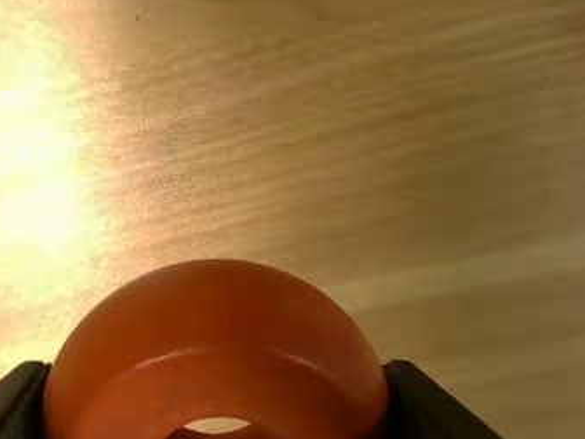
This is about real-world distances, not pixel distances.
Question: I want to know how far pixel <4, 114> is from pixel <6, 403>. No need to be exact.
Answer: 11 centimeters

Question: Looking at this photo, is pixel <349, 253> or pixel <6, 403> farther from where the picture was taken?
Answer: pixel <349, 253>

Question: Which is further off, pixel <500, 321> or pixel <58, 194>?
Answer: pixel <500, 321>

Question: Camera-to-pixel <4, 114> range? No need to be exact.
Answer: 17 centimeters

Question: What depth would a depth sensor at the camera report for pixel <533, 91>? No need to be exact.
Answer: 20 centimeters

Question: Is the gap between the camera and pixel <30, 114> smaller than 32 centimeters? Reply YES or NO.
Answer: YES

